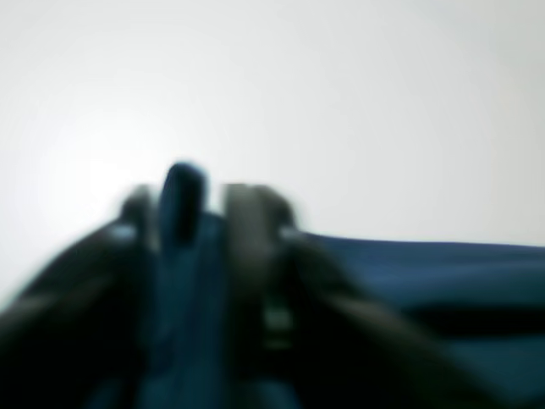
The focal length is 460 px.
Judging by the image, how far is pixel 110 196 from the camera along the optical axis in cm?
16.2

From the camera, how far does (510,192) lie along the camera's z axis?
0.204 m

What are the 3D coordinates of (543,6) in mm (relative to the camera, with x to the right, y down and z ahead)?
(130, -96, 259)

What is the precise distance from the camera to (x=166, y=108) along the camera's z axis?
184 mm

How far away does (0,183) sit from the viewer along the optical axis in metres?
0.154

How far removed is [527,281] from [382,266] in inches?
2.15

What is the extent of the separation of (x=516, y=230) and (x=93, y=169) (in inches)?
6.46

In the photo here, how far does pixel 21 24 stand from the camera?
0.612 ft

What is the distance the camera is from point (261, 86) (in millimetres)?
199

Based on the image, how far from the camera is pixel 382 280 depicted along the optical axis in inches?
6.56

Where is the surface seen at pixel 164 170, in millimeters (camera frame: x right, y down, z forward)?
(-41, -13, 172)

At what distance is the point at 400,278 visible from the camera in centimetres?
16.9

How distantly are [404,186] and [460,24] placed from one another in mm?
97

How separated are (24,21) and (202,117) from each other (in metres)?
0.088

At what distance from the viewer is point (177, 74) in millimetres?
193

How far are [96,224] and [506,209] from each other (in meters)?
0.159

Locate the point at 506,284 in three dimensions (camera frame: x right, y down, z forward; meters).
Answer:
(0.082, 0.030, 0.180)

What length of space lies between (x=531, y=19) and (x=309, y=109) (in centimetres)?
13.0
